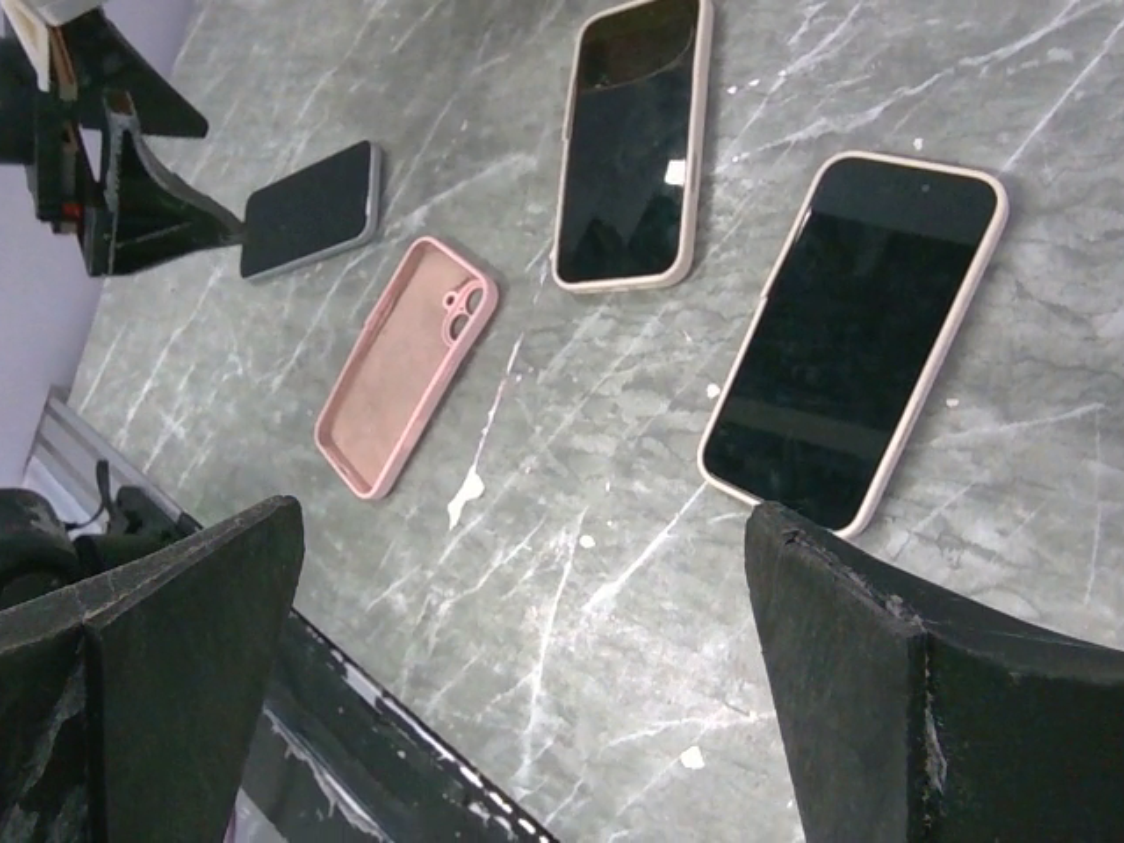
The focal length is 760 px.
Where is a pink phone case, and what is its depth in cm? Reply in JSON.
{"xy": [438, 302], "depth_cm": 45.4}
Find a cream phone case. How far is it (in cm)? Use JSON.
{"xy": [986, 253], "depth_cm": 27.9}
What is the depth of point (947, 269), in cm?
28.4
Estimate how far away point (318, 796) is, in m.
0.447
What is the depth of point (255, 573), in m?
0.126
